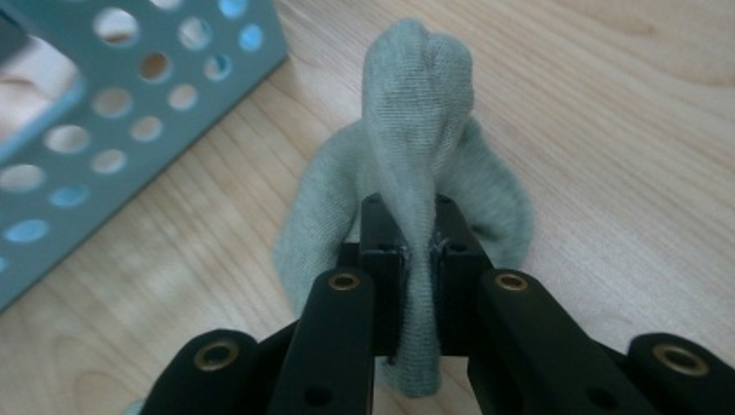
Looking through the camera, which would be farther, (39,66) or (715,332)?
(39,66)

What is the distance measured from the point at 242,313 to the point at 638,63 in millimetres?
167

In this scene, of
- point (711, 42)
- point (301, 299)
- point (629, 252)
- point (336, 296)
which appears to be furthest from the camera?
point (711, 42)

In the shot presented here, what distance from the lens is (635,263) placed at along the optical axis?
118 mm

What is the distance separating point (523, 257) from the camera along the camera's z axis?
104mm

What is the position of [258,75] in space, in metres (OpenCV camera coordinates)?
(-0.041, -0.050, 0.141)

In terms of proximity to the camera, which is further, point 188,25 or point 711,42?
point 711,42

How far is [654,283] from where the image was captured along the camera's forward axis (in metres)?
0.116

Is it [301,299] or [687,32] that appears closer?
[301,299]

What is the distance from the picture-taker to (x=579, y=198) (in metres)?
0.125

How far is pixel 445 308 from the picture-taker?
0.251 ft

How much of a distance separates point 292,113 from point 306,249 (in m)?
0.065

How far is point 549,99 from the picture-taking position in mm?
137

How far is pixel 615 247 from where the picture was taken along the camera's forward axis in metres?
0.120

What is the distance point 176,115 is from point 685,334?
17.2 cm

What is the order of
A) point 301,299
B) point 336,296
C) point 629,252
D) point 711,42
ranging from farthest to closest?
point 711,42 > point 629,252 > point 301,299 > point 336,296

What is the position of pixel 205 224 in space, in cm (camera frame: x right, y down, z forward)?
(-5.6, 0.6, 13.1)

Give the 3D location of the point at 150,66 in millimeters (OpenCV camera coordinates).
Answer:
(-62, -40, 106)

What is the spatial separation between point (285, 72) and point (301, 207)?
2.84 inches

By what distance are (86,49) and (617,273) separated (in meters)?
0.159

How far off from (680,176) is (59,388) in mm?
213

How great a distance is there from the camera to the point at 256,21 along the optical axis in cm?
12.4

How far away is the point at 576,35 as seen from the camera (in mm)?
144
